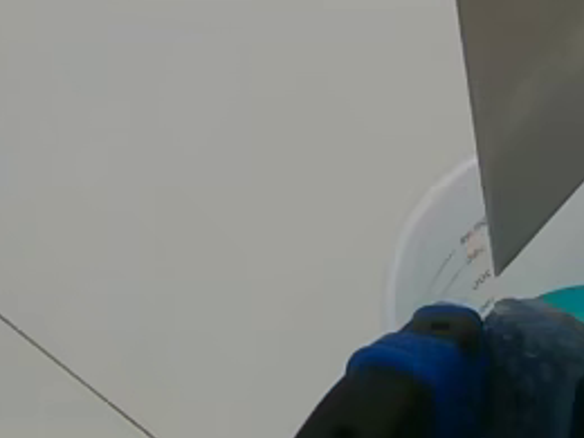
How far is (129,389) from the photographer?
1.027ft

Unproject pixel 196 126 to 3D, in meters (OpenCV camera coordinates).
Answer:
(-0.039, -0.038, 0.381)

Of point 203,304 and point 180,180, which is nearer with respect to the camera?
point 203,304

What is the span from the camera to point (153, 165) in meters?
0.38

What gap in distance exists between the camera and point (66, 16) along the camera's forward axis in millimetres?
451

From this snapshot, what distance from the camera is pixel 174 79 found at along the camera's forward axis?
0.40 m

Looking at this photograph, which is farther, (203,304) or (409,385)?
(203,304)

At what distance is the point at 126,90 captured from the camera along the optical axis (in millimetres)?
407

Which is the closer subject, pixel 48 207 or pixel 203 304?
pixel 203 304

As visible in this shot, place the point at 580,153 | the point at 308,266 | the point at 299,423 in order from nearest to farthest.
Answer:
the point at 580,153 < the point at 299,423 < the point at 308,266

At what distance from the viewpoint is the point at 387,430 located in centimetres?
9.2

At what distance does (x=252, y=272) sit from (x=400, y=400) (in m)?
0.23

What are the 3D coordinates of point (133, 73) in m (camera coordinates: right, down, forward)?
(-0.069, -0.064, 0.413)

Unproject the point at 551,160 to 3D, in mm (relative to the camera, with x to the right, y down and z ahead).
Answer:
(40, -9, 135)

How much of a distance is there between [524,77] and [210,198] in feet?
0.81

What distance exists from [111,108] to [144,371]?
0.14 metres

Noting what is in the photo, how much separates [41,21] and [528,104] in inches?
14.65

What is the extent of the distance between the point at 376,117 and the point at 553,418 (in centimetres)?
26.1

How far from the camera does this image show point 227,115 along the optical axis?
380 mm

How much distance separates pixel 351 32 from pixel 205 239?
0.12m

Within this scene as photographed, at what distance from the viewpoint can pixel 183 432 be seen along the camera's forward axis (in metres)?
0.30

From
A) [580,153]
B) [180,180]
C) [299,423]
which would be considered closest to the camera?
[580,153]

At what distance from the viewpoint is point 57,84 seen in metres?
0.42
